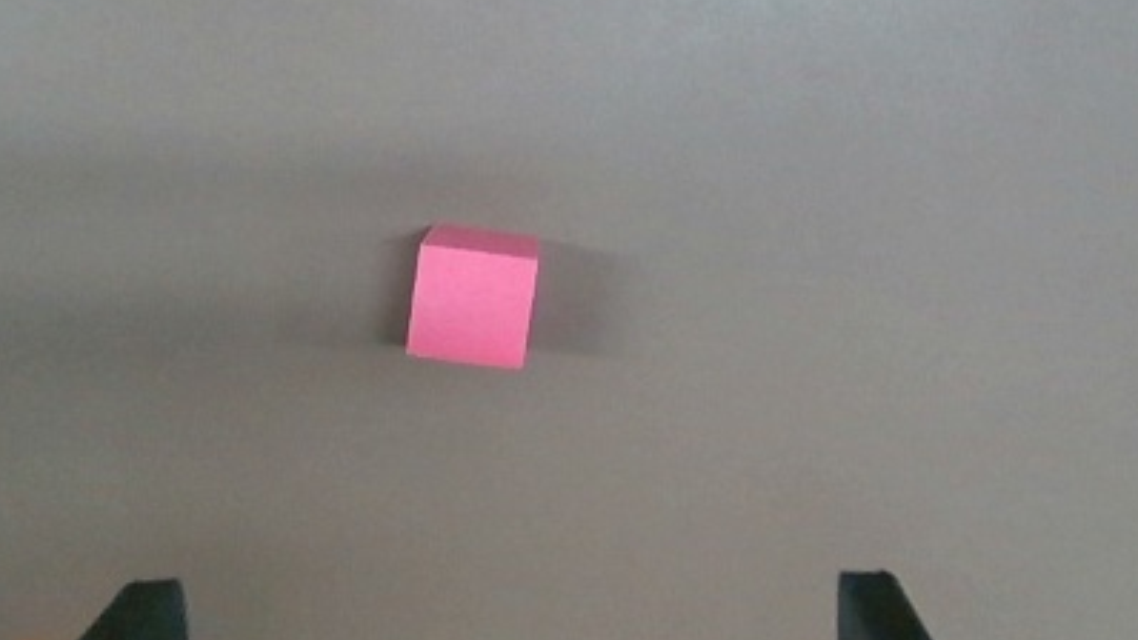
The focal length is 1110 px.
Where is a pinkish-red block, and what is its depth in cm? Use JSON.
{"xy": [478, 275], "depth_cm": 56.4}
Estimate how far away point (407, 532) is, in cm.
65.3
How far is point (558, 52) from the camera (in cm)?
61.0
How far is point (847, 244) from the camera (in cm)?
62.8
